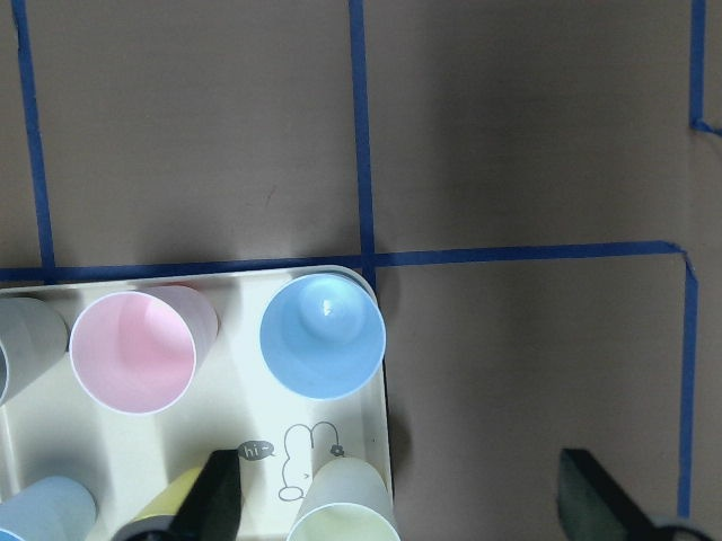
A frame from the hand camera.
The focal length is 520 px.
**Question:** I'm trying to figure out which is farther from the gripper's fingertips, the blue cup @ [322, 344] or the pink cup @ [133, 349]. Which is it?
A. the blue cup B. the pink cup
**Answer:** B

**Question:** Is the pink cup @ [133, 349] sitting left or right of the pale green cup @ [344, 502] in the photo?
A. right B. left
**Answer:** B

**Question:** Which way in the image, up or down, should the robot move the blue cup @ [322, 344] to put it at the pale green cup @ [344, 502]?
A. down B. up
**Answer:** A

